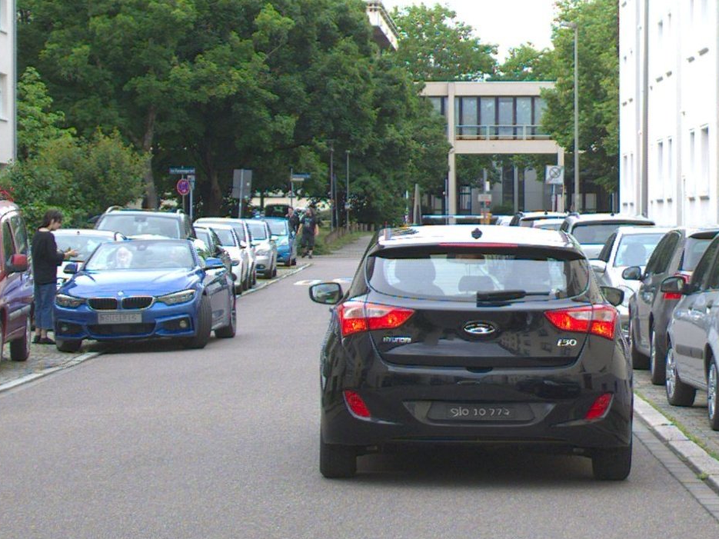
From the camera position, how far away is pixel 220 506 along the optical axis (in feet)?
45.8

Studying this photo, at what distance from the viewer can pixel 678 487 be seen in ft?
50.3

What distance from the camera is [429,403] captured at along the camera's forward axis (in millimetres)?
14207

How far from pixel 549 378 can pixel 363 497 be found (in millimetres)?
1280

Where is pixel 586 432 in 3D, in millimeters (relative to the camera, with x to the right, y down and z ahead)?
(1221, 872, 14174)

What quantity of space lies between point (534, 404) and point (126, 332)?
17680 mm

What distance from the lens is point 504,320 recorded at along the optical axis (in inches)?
558

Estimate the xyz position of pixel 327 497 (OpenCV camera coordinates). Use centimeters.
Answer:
(-17, 125, 1452)

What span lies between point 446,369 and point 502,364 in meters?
0.32

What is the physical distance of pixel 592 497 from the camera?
14.6 m

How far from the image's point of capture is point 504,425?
14154 millimetres

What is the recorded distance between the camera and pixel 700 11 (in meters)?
62.5

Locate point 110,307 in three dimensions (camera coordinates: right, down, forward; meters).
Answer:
(-2.95, 0.45, 31.41)

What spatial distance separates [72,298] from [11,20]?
47.8 meters

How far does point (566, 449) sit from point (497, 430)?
385 mm

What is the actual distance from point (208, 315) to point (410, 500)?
56.0ft

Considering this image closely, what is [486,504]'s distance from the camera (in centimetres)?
1414

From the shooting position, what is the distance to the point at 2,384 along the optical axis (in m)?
26.1
